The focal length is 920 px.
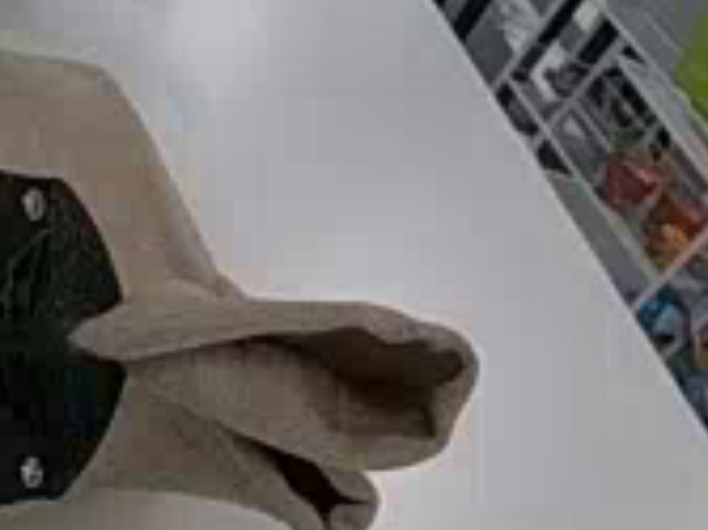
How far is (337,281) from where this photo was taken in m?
0.497

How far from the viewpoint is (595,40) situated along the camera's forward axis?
2.930m

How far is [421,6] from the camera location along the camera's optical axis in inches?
34.39

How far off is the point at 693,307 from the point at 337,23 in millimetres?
1410

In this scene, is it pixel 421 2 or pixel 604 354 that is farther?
pixel 421 2

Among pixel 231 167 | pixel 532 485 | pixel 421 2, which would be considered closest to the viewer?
pixel 532 485

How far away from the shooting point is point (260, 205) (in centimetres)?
51.4

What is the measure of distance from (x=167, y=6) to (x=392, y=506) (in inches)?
14.81

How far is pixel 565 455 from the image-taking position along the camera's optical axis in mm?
488

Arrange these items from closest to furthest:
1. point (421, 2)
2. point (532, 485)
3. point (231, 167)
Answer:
1. point (532, 485)
2. point (231, 167)
3. point (421, 2)

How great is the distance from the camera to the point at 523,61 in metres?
2.300

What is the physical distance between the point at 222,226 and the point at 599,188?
5.240 feet

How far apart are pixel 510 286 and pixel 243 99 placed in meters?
0.204

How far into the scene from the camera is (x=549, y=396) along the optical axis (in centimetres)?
52.3

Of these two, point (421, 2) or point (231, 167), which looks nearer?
point (231, 167)

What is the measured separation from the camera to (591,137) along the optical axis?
239.9 centimetres

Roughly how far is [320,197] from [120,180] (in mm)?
172

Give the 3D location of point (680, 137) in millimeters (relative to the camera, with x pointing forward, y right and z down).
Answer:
(2257, 814, -316)

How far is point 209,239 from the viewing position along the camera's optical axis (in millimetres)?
469

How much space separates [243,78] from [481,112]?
238 mm

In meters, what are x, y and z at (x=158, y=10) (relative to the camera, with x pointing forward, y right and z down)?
(0.610, -0.122, -0.161)

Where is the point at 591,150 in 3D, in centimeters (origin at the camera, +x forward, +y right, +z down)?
(242.0, 63.0, -30.2)
